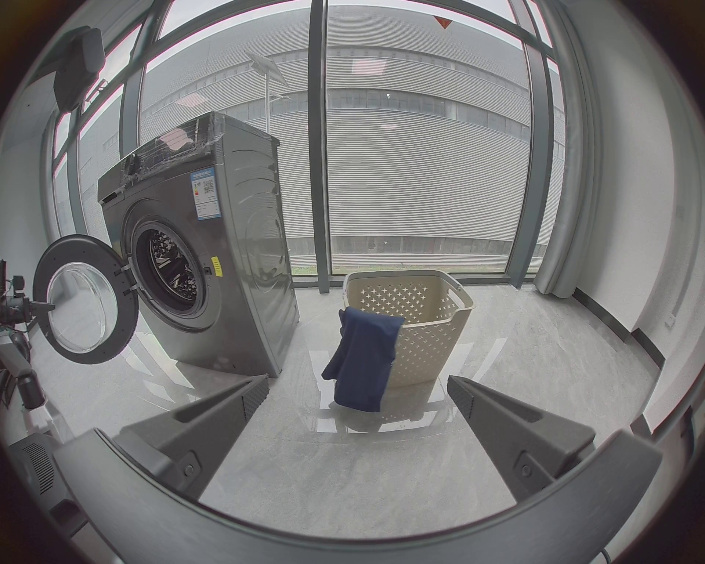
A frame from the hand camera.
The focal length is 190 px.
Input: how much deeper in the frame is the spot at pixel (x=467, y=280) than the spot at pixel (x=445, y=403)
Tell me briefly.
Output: 748 millimeters farther.
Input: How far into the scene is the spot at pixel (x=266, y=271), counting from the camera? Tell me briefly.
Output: Somewhere near 590 millimeters.
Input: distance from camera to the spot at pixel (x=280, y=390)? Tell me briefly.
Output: 618 millimeters from the camera.
